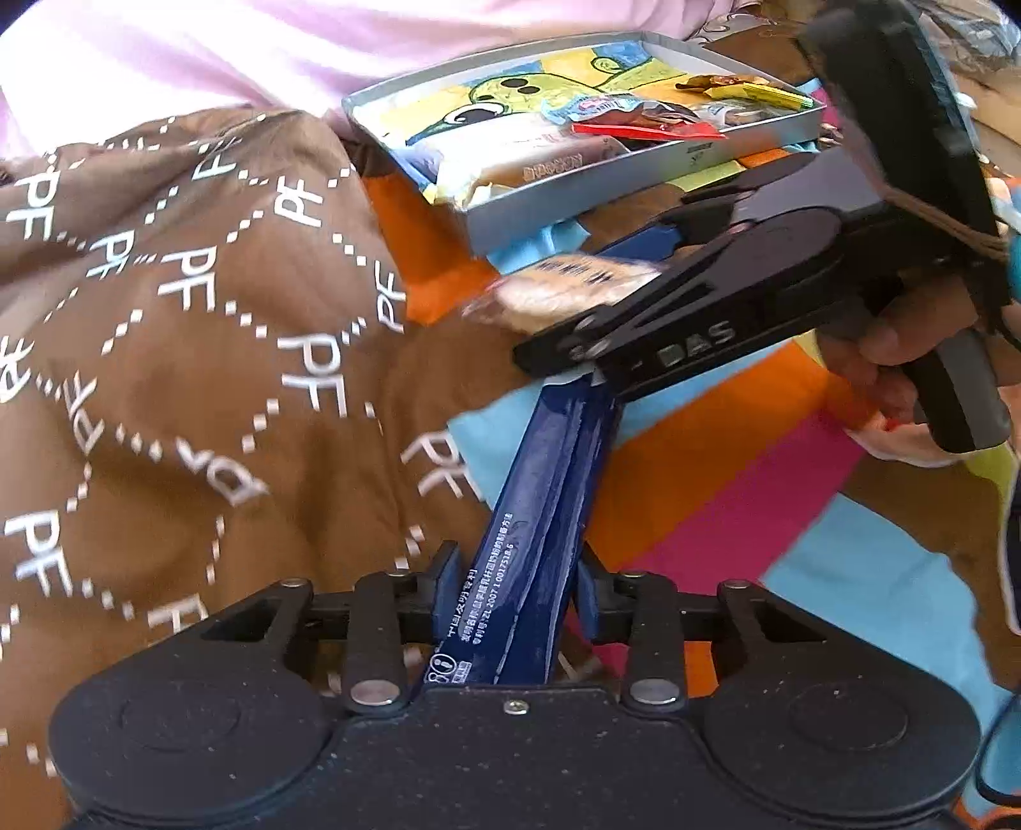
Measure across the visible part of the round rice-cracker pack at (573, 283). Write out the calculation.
True size ≈ 7.4 cm
Opposite edges: (477, 319), (633, 261)
Apparent size = √((633 − 477)² + (319 − 261)²) = 166 px
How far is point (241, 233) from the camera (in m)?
0.171
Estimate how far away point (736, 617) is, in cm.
8.0
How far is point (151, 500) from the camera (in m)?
0.130
